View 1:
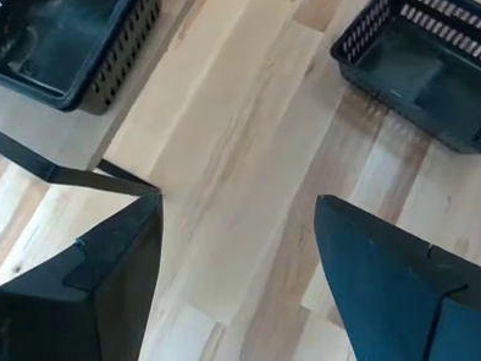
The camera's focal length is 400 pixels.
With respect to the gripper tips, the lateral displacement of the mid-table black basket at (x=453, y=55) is 22.3cm right.
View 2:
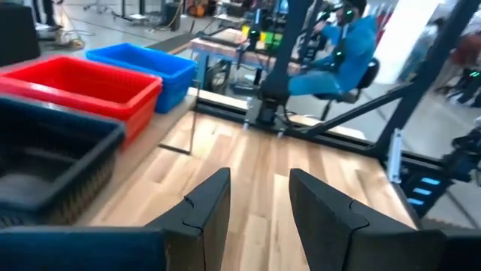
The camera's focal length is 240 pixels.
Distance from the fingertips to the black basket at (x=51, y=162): 25.9cm.
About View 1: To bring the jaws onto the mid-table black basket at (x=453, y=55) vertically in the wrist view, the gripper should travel 0.7cm up.
